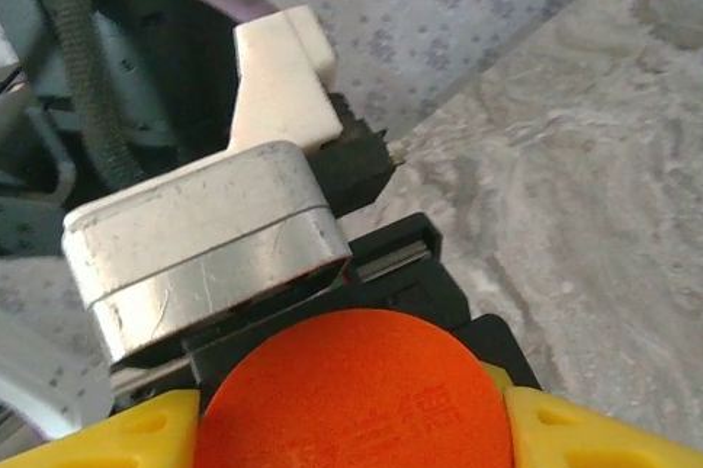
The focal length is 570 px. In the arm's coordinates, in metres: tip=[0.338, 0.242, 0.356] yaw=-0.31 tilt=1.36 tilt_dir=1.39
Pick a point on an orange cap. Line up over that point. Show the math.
Orange cap: pixel (358, 433)
Where the gripper would land: (351, 423)
Gap right in the image ≈ 0.007 m
Gap up in the image ≈ -0.009 m
Image right, in the arm's axes = (cos(yaw), sin(yaw)) = (cos(-0.31), sin(-0.31)) = (0.952, -0.305)
Image up, in the arm's axes = (-sin(yaw), cos(yaw)) = (0.305, 0.952)
Move = gap right × image right + gap up × image up = 0.007 × (0.952, -0.305) + (-0.009) × (0.305, 0.952) = (0.004, -0.011) m
Goal = tip + move = (0.338, 0.242) + (0.004, -0.011) = (0.342, 0.231) m
Distance to move = √(0.004² + (-0.011)²) = 0.012 m
Lined up before the move (within 0.02 m)? 0.012 < 0.02, so yes
